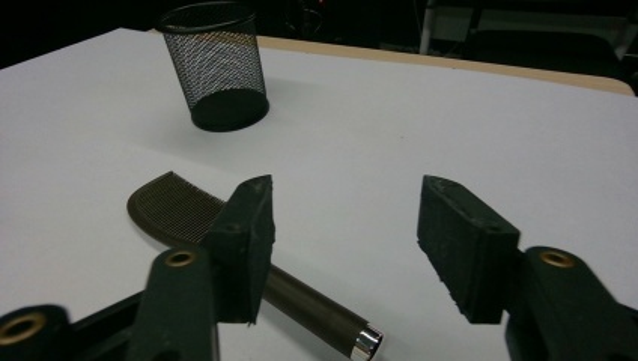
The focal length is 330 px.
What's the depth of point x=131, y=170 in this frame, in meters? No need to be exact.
0.29 m.
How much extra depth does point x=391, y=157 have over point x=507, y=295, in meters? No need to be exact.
0.21 m.
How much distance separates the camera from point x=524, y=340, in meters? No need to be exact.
0.07 m.
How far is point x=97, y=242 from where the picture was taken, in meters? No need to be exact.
0.23 m.
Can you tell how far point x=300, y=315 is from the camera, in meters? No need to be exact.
0.16 m.
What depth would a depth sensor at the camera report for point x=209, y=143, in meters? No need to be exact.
0.31 m.
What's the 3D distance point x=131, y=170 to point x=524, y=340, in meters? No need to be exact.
0.31 m.
